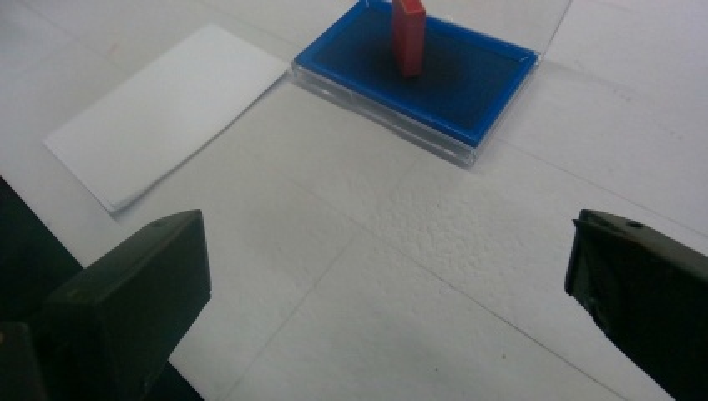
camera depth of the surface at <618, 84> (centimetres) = 23
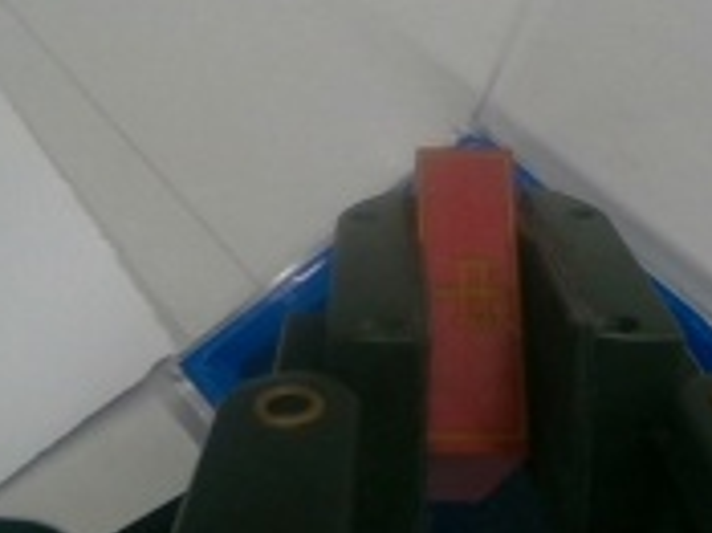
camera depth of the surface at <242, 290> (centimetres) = 20
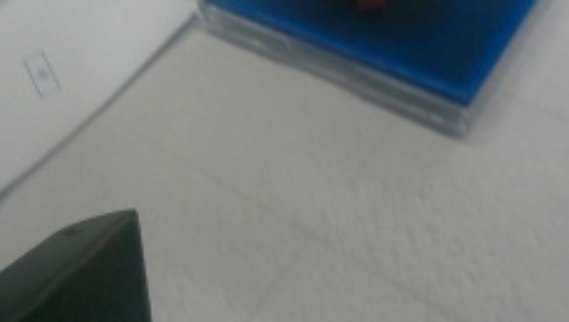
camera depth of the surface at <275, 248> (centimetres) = 20
